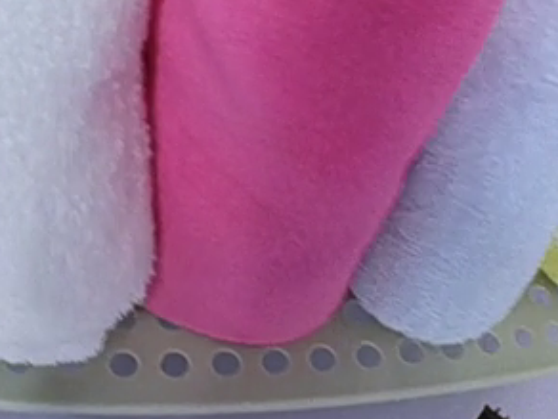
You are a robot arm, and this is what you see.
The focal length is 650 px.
Prompt: I'd like to know which is nearer the camera: point [104, 381] or point [197, 62].
Response: Point [197, 62].

Prompt: Work out whether point [85, 251] or point [188, 347] is the more distant one.
Response: Point [188, 347].

Prompt: Work out how far point [197, 62] is from point [188, 347]. (Unit: mm)
Response: 101 millimeters.

